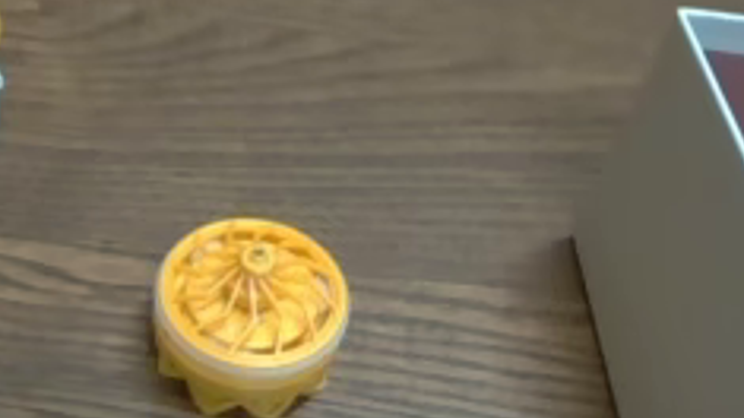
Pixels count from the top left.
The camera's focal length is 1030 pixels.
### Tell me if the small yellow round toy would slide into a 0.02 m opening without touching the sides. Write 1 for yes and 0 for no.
0

